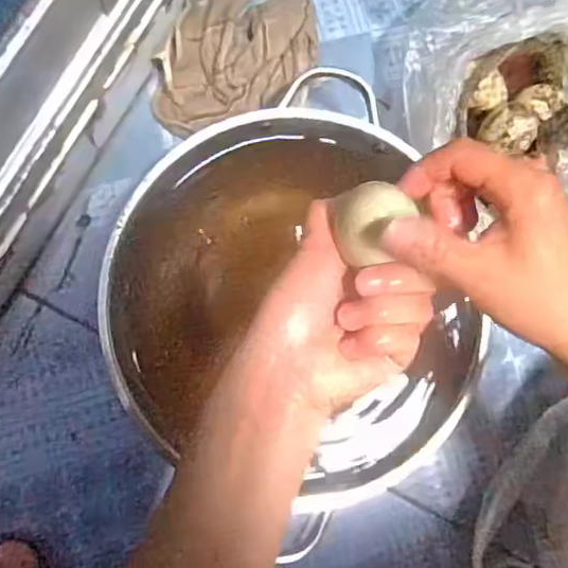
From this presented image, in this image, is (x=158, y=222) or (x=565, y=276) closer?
(x=565, y=276)

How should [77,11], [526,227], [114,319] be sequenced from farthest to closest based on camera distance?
[114,319]
[77,11]
[526,227]

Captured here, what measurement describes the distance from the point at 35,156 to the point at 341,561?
0.410 metres

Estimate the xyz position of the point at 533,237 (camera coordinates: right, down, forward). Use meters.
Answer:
(0.117, -0.022, 0.297)

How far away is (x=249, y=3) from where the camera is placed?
566mm

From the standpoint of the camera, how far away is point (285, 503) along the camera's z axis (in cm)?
31.3

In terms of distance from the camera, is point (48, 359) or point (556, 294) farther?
point (48, 359)

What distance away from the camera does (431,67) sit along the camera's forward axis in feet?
1.706

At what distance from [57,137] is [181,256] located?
0.420ft

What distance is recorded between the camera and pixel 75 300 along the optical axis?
552mm

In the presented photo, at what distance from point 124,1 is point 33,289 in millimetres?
249

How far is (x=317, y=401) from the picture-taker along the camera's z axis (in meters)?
0.318

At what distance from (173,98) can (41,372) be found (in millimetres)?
257

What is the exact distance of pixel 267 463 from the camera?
31.4 cm

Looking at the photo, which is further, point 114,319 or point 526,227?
point 114,319

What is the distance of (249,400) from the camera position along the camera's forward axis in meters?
0.317

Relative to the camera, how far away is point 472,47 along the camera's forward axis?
1.613ft

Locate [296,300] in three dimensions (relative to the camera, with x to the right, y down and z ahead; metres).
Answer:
(0.006, 0.007, 0.317)

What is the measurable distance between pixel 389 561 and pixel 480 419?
0.143 metres

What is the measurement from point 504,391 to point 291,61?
13.95 inches

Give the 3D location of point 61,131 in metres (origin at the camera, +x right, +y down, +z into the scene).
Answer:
(-0.165, -0.114, 0.467)

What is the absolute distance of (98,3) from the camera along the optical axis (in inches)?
17.31

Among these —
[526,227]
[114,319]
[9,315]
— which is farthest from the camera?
[9,315]
